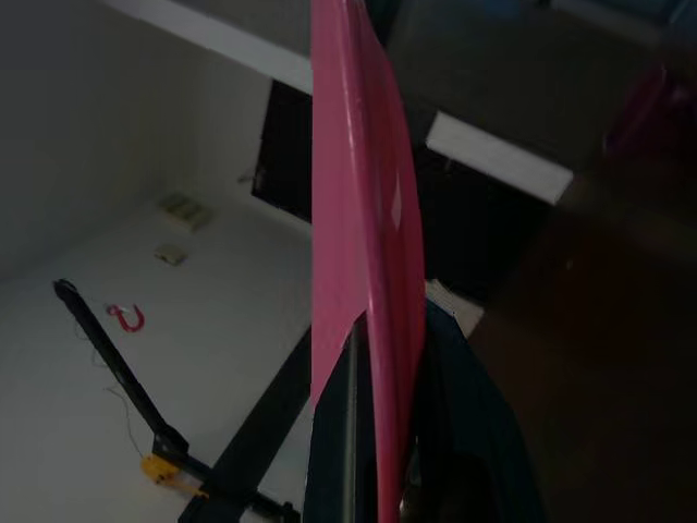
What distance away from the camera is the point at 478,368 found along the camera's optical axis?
8.0cm

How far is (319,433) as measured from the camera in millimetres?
73

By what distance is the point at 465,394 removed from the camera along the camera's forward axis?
74 millimetres

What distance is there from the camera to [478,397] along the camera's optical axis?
0.243ft

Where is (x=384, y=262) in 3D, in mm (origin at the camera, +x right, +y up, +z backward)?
(6, -1, -73)

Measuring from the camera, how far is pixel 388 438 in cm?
6.6

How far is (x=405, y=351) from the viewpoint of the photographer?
74 millimetres

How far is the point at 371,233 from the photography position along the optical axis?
0.240 ft

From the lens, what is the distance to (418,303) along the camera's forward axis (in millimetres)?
86

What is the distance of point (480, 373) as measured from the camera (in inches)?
3.13

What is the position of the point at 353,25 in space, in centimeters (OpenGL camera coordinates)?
(0.1, 4.7, -9.0)
